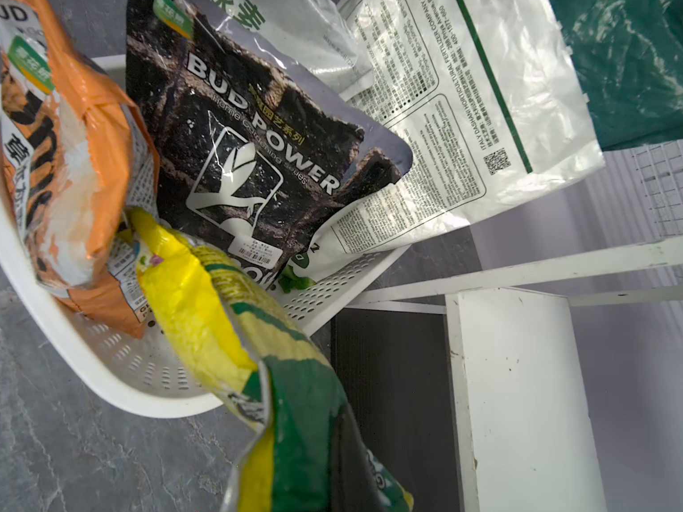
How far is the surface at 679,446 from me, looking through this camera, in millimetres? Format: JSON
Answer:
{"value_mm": 426}
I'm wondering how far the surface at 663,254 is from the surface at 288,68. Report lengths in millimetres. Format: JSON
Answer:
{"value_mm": 197}
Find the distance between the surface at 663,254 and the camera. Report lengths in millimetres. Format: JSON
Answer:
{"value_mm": 145}
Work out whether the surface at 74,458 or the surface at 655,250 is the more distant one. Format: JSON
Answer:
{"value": "surface at 74,458"}
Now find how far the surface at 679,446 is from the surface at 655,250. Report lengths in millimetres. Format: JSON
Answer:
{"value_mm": 475}
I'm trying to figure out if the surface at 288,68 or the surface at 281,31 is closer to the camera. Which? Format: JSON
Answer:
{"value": "surface at 288,68"}
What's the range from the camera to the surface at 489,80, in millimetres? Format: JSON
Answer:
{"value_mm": 203}
